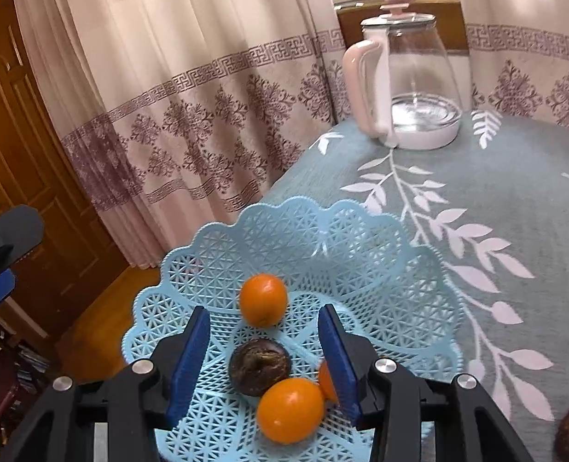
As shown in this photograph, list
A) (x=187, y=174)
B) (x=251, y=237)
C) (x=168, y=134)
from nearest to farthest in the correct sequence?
(x=251, y=237)
(x=168, y=134)
(x=187, y=174)

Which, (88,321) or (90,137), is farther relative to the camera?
(88,321)

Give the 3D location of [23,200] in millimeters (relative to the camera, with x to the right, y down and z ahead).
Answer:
(-1419, -186, 1055)

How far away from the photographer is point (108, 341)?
1.198 meters

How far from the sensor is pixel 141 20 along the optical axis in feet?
2.071

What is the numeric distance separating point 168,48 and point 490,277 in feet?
2.619

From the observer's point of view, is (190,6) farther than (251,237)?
Yes

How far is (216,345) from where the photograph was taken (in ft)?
0.667

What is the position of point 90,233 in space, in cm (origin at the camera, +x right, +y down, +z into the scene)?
(-116.7, 0.7, 142.5)

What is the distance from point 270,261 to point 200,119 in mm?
608

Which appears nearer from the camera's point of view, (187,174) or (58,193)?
(187,174)

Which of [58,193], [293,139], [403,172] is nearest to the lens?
[403,172]

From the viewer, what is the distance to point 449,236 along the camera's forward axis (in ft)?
0.768

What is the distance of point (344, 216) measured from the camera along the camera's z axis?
0.228m

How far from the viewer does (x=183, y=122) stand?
2.944ft

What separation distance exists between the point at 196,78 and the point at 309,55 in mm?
316

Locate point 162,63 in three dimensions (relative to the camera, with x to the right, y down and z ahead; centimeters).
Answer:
(-38.3, -55.1, 74.3)

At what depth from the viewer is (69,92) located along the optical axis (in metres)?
0.905

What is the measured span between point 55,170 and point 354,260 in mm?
1691

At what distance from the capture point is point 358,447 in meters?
0.114

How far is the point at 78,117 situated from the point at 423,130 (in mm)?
1356

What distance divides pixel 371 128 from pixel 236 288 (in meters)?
0.268

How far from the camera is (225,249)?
0.239 metres
